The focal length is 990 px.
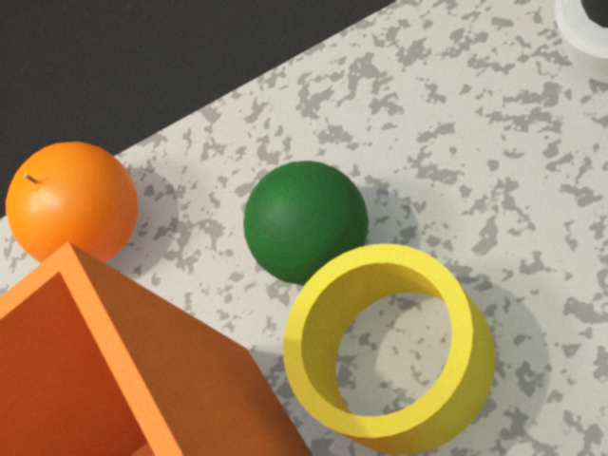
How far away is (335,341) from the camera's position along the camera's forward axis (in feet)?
1.726

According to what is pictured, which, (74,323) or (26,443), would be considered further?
(26,443)

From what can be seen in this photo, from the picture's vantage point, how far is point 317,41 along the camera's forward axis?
1388mm

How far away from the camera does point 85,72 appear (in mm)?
1542

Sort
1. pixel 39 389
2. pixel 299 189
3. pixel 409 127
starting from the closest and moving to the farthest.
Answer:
pixel 39 389 → pixel 299 189 → pixel 409 127

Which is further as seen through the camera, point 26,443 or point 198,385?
point 26,443

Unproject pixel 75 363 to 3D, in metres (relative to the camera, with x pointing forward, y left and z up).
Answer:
(0.458, 0.106, -0.063)

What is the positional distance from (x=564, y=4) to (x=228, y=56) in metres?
0.969

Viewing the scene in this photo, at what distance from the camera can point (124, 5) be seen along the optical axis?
5.129 ft

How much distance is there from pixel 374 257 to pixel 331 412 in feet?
0.258

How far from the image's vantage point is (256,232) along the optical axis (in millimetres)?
506

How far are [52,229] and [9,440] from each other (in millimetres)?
130

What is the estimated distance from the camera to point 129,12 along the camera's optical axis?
155.3 centimetres

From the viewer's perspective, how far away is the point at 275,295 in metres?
0.557

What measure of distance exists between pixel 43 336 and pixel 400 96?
0.254m

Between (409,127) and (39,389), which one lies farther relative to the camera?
(409,127)

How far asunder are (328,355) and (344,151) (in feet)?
0.411

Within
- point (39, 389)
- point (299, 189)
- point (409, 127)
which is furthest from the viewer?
point (409, 127)

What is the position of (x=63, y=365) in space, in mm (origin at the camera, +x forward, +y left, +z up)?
(454, 110, -63)

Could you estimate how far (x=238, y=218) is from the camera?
587 mm

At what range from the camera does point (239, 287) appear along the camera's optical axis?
569mm

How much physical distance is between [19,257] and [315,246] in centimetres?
23.9

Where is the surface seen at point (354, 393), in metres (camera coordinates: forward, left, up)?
(0.518, -0.027, -0.087)
